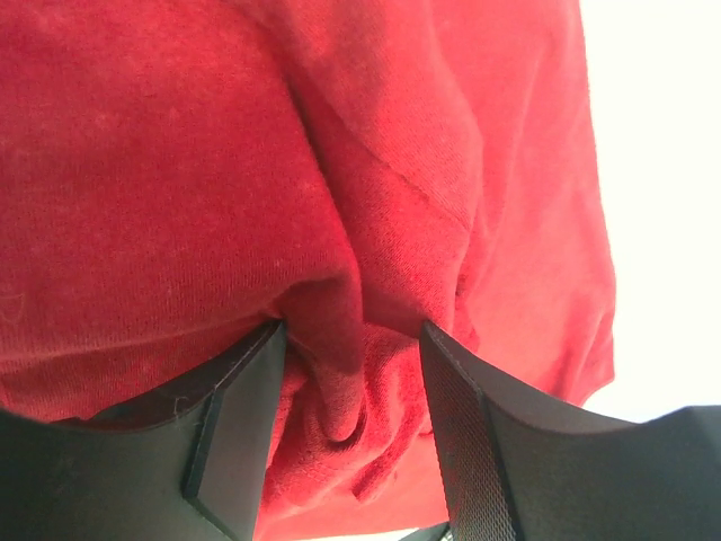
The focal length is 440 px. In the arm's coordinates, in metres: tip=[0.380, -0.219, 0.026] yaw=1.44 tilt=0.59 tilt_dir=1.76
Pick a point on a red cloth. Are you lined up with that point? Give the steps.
Red cloth: at (169, 169)
Going straight down, the gripper lands at: (347, 328)
Offset right in the image ≈ -0.039 m
Offset up in the image ≈ 0.064 m
Image right, in the arm's axes = (cos(yaw), sin(yaw)) = (cos(1.44), sin(1.44)) = (0.130, 0.991)
Image up, in the arm's axes = (-sin(yaw), cos(yaw)) = (-0.991, 0.130)
Move = offset right * image right + offset up * image up = -0.039 * (0.130, 0.991) + 0.064 * (-0.991, 0.130) = (-0.068, -0.030) m
New position = tip + move = (0.380, -0.219) + (-0.068, -0.030) = (0.312, -0.249) m
Distance to move = sqrt((-0.068)^2 + (-0.030)^2) = 0.074 m
Lined up (within 0.02 m)? 0.074 >= 0.02, so no
